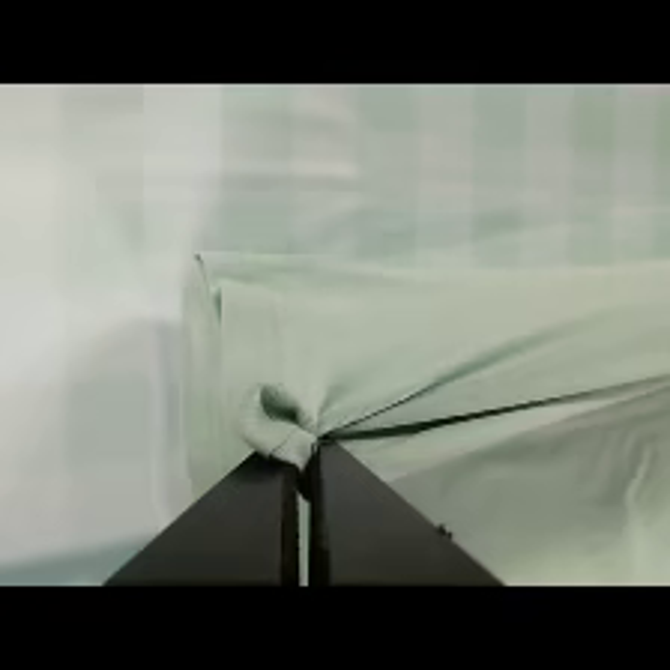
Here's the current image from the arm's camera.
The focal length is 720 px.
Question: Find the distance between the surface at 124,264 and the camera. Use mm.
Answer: Around 335mm

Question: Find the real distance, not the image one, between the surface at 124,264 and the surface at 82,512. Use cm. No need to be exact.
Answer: Around 12cm

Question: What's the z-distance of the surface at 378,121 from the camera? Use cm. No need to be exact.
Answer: Around 38cm

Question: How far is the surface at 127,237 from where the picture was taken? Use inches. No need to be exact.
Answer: Around 13in

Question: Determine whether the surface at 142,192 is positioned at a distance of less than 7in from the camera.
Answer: Nope

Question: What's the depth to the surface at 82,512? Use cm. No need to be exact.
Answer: Around 33cm

